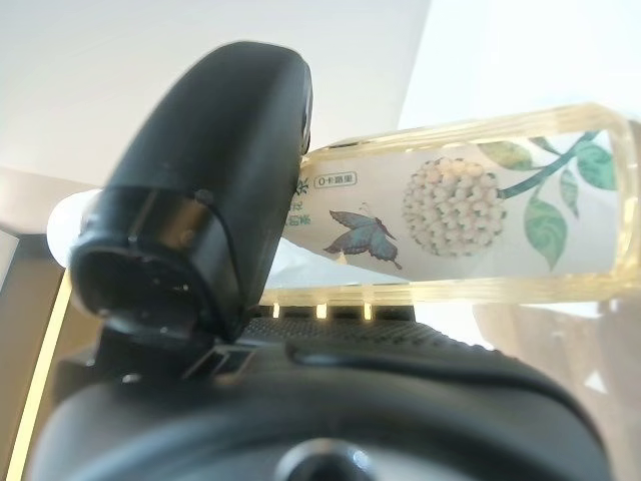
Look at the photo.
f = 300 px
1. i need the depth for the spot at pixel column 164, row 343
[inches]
Somewhere near 2.2 in.
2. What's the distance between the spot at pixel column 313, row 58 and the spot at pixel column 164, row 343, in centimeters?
Estimated: 29.9 cm.
